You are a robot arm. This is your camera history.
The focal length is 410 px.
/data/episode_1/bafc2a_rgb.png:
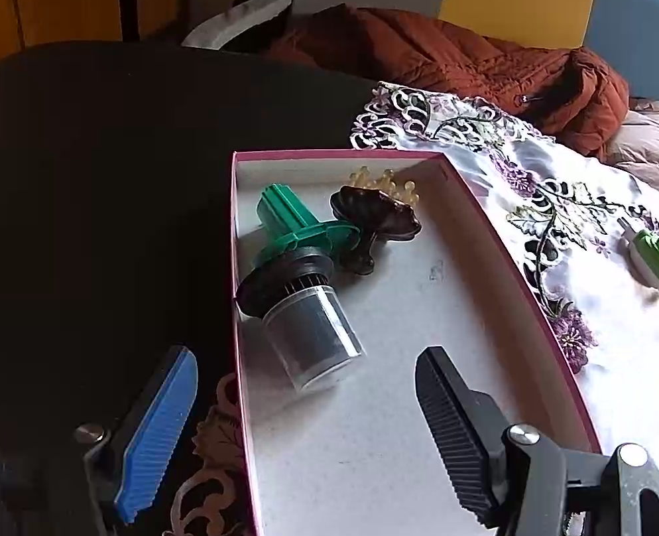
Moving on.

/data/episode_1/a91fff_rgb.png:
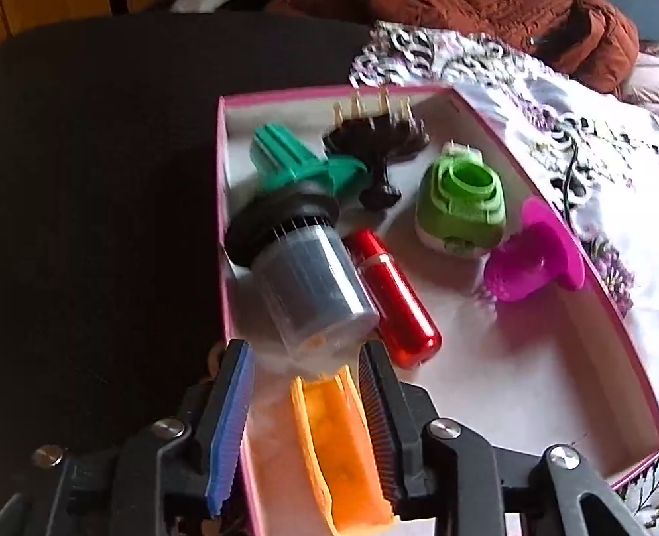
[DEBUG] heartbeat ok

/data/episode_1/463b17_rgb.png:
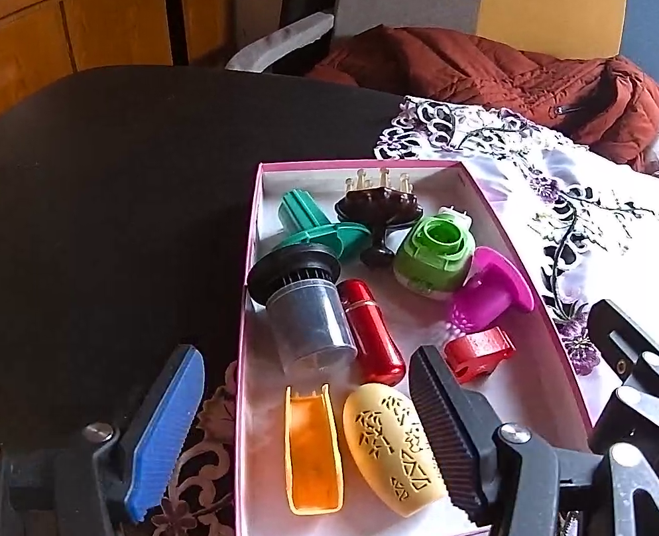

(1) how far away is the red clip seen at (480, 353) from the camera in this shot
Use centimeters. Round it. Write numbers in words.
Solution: twenty-one centimetres
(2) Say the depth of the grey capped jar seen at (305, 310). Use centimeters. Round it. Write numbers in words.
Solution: twenty-two centimetres
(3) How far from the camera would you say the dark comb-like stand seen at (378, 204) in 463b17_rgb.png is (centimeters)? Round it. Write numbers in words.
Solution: twenty-eight centimetres
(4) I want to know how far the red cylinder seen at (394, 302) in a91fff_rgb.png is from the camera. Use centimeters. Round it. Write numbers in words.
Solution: eighteen centimetres
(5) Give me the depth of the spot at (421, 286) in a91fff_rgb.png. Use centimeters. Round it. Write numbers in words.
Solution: twenty-one centimetres
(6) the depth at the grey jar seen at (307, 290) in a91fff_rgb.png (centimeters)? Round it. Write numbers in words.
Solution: seventeen centimetres
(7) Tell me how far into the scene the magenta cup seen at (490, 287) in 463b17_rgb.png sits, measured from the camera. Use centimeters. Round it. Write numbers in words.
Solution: twenty-five centimetres
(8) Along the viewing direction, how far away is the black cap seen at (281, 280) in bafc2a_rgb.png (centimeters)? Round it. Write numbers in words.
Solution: twenty-one centimetres
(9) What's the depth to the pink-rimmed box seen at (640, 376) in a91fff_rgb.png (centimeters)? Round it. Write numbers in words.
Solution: sixteen centimetres
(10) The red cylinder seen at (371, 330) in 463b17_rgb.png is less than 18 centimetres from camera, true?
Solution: no
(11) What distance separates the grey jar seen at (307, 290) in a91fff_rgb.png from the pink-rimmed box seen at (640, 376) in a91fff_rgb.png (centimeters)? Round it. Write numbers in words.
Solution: seventeen centimetres
